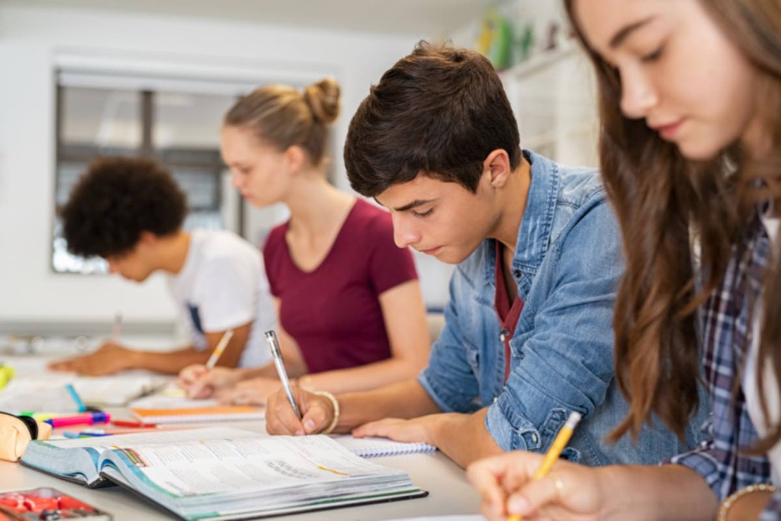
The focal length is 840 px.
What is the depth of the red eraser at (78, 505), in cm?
91.7
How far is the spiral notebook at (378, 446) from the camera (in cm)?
129.1
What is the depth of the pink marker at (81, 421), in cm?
154.5
